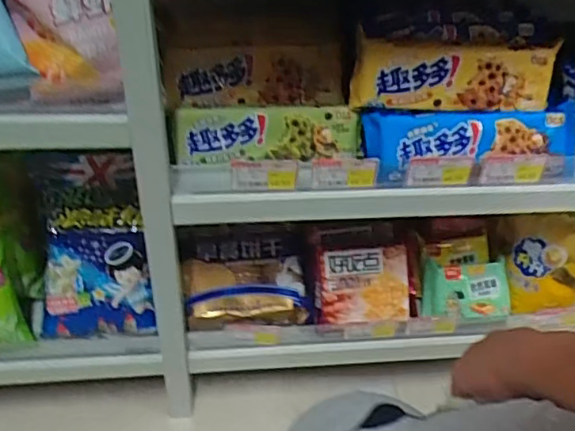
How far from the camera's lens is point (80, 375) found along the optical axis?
82.6 centimetres

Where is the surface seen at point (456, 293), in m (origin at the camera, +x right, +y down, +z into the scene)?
(0.234, 0.108, 0.845)

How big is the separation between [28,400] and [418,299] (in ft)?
1.921

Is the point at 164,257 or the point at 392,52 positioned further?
the point at 164,257

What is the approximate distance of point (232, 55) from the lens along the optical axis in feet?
2.313

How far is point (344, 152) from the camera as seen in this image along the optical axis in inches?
26.98

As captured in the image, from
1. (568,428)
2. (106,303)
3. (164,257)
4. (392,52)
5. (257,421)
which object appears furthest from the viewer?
(257,421)

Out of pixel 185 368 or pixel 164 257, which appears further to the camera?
pixel 185 368

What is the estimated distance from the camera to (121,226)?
2.587 feet

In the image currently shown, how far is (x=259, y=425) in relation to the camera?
0.891 m

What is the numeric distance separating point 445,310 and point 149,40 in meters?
0.540

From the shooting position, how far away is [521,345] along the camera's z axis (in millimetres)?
371

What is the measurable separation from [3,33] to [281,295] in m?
0.462

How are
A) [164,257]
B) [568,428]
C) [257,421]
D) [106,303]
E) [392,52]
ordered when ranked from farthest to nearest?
[257,421] > [106,303] > [164,257] > [392,52] > [568,428]

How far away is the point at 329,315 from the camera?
0.833 m

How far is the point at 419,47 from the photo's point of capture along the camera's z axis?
2.075 feet

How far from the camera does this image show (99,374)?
0.831 m

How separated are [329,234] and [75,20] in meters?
0.446

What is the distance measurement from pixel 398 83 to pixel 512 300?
0.395m

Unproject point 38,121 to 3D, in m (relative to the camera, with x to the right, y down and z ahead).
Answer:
(-0.242, -0.091, 0.592)

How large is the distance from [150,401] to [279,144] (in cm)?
45.4

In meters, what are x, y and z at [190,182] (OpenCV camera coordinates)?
(-0.104, -0.035, 0.657)

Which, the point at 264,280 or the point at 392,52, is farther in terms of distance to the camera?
the point at 264,280
